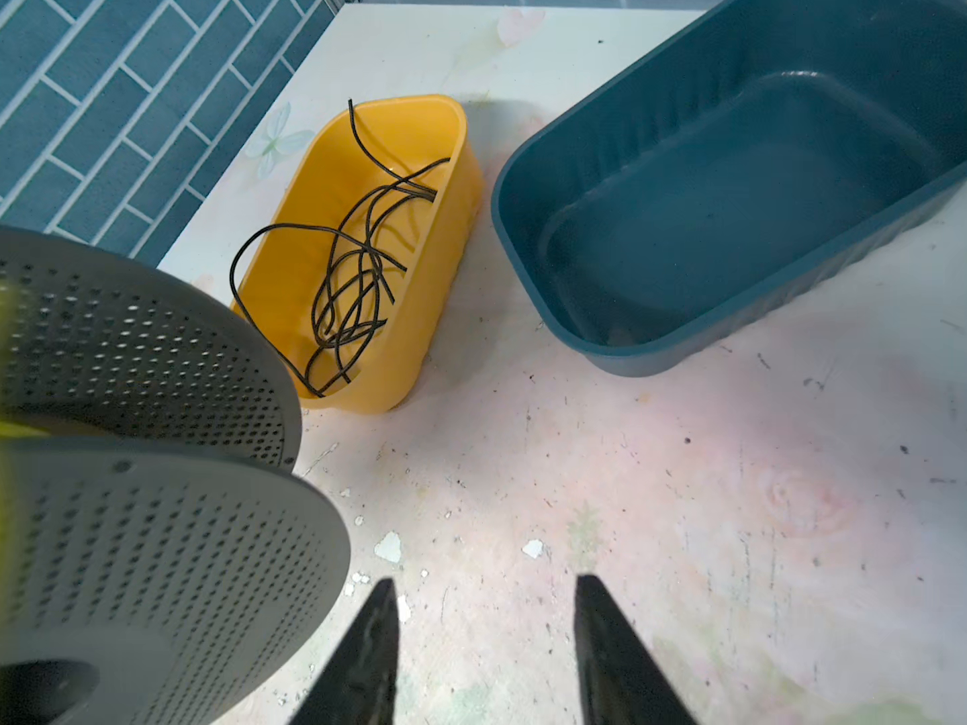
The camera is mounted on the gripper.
With the picture turned half a revolution, where would the grey perforated plastic spool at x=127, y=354 lie relative to the gripper, right or left?
(A) right
(B) left
-> A
If the camera rolled a half turn around its lens axis, which side of the image would the grey perforated plastic spool be on, left or right?
(A) right
(B) left
-> A
